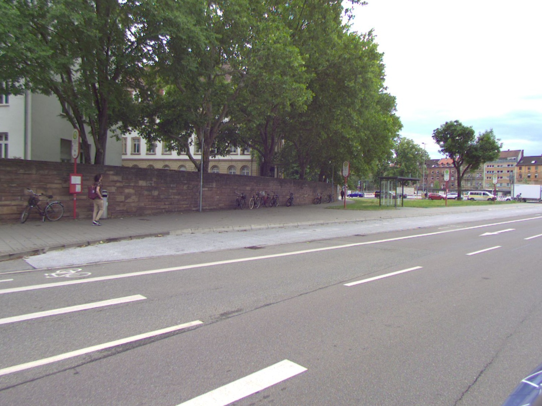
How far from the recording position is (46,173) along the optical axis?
1371cm

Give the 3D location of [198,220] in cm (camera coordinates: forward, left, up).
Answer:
(1627, 320, -73)

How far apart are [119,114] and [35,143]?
6.18 metres

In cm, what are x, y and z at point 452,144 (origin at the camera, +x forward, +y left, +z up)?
(5421, -2438, 764)

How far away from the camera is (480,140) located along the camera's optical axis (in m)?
54.4

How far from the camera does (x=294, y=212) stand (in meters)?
22.8

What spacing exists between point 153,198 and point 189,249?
8587 millimetres

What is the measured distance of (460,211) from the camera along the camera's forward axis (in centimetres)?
3255

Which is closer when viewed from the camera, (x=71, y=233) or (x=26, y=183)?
(x=71, y=233)

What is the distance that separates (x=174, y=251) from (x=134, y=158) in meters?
58.0

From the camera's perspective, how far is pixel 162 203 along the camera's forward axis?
1877cm

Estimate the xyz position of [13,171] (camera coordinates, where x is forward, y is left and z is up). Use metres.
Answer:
(12.75, 9.31, 1.11)

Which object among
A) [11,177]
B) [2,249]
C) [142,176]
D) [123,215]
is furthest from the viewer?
[142,176]

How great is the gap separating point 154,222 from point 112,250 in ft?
17.1

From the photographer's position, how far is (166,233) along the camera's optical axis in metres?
12.7

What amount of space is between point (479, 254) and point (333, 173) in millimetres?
37912

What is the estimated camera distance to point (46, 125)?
2137 centimetres

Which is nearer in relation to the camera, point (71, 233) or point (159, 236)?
point (71, 233)

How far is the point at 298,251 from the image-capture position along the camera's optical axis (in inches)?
415

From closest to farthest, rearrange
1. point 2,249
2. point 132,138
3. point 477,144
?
point 2,249 < point 477,144 < point 132,138

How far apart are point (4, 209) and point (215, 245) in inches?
316

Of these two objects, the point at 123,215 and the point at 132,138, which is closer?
the point at 123,215

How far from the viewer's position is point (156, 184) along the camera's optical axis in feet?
60.2
